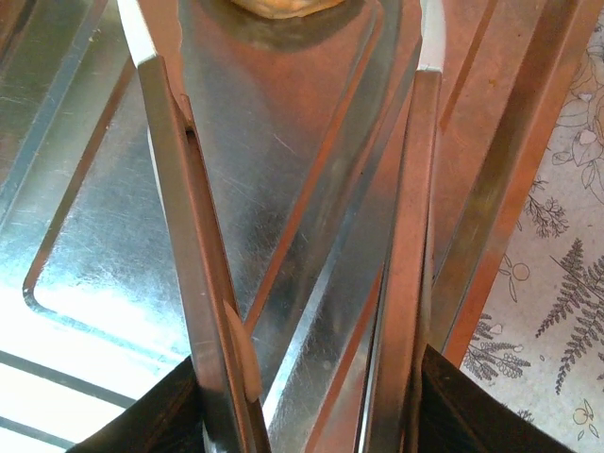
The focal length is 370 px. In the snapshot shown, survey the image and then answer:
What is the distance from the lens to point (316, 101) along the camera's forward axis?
15.7cm

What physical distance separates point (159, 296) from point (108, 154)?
0.201ft

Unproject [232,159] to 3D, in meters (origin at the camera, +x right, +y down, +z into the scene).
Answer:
(-0.029, -0.029, 0.153)

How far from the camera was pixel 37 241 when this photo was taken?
0.473 ft

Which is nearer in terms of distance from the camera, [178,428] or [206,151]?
[178,428]

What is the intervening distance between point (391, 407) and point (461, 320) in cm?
9.4

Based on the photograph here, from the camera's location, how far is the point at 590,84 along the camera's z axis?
0.560 ft

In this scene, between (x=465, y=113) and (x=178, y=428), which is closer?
(x=178, y=428)

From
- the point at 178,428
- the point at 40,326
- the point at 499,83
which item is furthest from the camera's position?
the point at 499,83

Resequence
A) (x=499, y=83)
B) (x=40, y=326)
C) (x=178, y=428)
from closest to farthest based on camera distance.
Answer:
(x=178, y=428)
(x=40, y=326)
(x=499, y=83)

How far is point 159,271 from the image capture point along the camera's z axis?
0.489 feet

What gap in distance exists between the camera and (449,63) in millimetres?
163

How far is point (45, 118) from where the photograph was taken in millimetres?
145

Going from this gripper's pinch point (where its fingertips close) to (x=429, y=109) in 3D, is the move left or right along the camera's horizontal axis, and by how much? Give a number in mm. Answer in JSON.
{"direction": "right", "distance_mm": 28}

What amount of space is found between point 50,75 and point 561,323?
0.24 m

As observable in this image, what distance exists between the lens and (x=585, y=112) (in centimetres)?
17.0

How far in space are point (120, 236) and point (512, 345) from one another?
6.96 inches

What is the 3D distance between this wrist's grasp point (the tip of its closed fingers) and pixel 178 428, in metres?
0.04

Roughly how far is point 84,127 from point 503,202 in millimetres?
177

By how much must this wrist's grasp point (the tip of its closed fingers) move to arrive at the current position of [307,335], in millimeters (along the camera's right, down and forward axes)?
(0, 12, 59)

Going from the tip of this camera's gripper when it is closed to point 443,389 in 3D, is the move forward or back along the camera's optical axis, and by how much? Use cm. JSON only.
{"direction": "back", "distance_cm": 2.5}

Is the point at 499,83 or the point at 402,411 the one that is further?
the point at 499,83

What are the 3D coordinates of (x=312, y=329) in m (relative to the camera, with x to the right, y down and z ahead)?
(0.004, 0.042, 0.155)

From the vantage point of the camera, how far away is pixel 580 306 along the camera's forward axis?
6.64 inches

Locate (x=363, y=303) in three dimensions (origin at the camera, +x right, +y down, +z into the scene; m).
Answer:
(0.026, 0.031, 0.158)

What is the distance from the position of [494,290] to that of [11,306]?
0.20 metres

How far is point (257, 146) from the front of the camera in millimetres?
154
